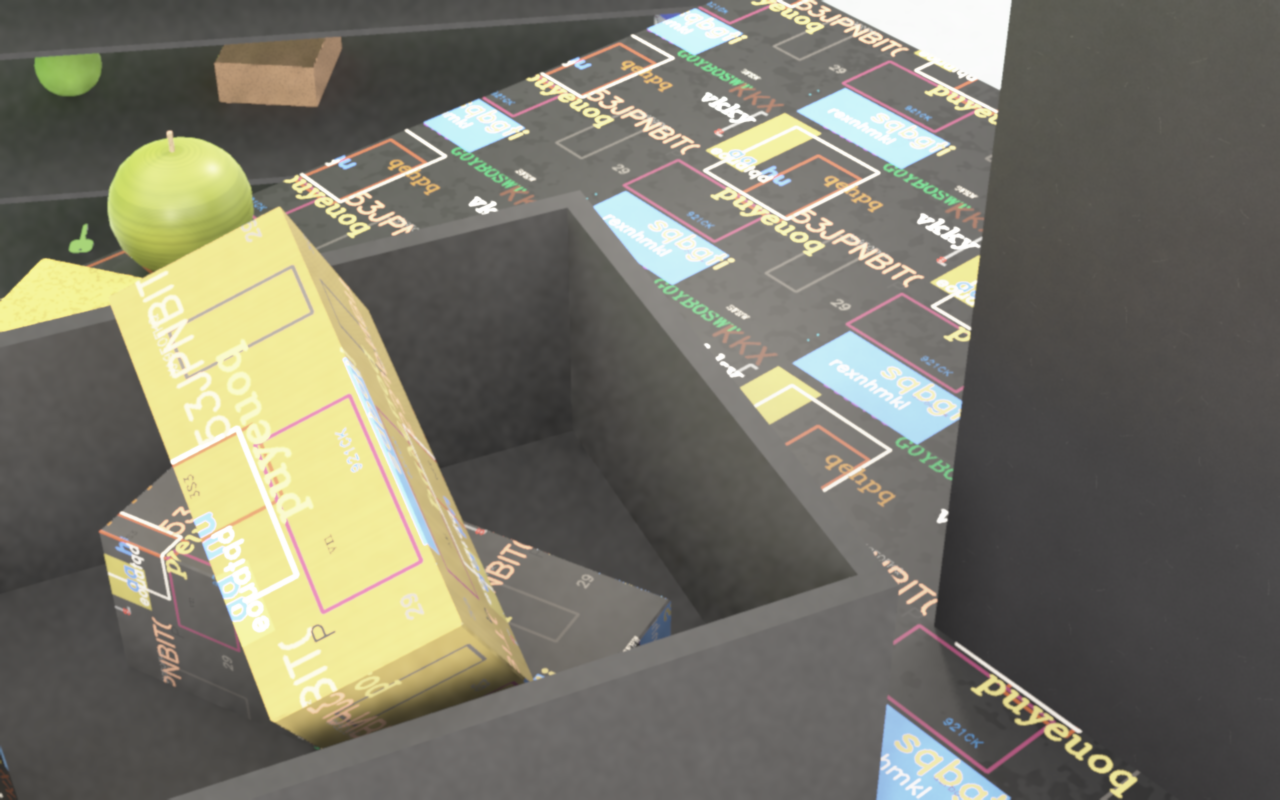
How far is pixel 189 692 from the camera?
0.804 meters

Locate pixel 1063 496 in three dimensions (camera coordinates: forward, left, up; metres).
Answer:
(0.747, -0.150, -0.034)

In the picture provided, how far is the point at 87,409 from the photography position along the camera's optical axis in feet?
2.673

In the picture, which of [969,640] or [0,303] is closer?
[969,640]

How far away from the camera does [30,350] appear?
2.588 ft

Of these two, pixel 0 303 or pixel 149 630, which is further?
pixel 0 303

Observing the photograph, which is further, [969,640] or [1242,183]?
[969,640]

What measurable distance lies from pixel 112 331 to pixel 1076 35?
376 mm

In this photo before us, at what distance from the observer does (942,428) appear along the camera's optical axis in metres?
0.937

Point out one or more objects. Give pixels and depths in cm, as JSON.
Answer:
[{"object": "box", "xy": [313, 488], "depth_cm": 65.6}]

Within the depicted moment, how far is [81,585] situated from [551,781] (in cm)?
27.6

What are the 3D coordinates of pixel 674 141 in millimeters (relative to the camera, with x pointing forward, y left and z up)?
(1128, -18, 138)

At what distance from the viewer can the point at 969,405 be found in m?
0.766

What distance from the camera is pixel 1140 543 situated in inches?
28.63

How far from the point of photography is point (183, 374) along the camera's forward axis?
2.233ft

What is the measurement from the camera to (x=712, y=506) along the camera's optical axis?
0.794 meters

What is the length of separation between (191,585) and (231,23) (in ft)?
4.728

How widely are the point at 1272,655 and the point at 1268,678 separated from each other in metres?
0.010
